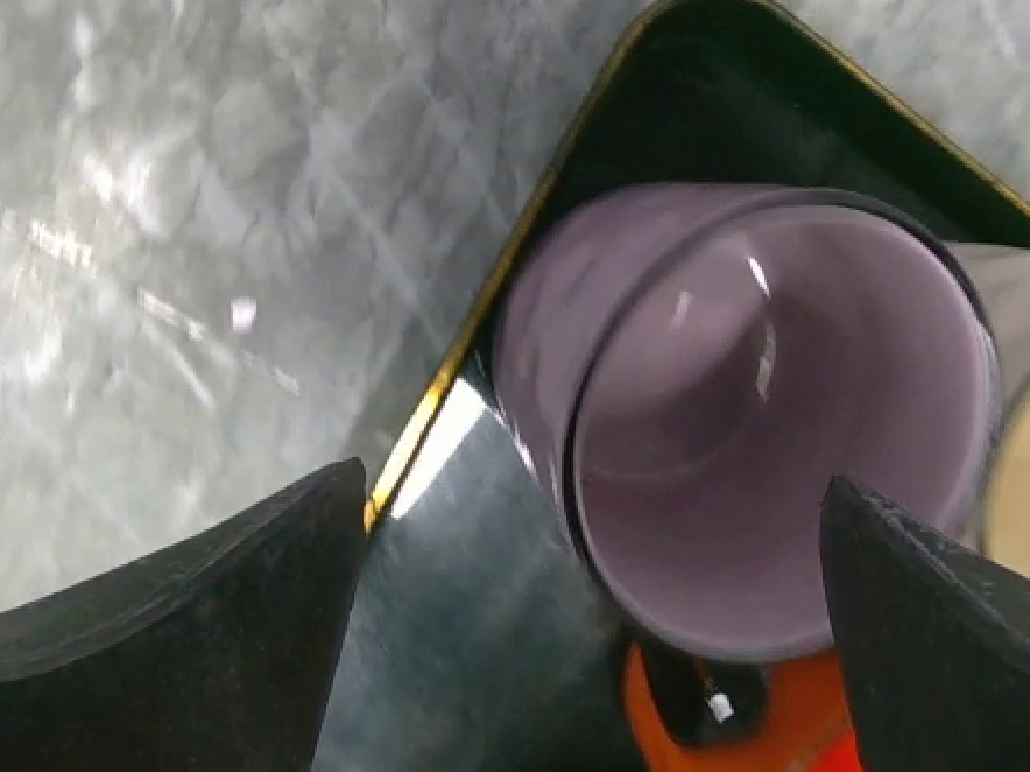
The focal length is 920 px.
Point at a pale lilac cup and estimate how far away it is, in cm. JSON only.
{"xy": [716, 348], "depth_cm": 23.8}
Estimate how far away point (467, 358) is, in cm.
23.1
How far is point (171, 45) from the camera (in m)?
0.19
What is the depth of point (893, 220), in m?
0.16
